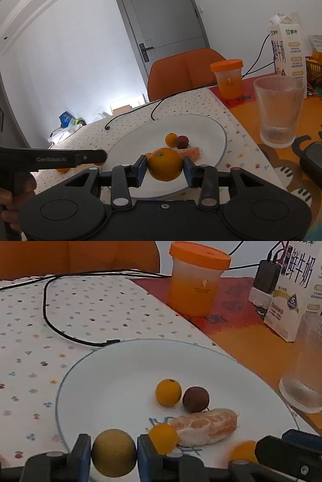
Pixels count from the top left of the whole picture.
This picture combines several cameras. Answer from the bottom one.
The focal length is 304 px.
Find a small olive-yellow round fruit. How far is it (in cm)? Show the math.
Pixel: (114, 453)
Edge pixels: (114, 429), (114, 477)
Apparent size = 477 - 429 = 48 px
True size ~ 2.3 cm
Depth = focal length * true size / apparent size = 304 * 2.3 / 48 = 14.6 cm
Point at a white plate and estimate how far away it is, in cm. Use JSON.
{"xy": [119, 365], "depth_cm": 29.2}
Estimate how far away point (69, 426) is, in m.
0.209
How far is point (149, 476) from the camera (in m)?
0.101
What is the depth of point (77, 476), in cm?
9.8
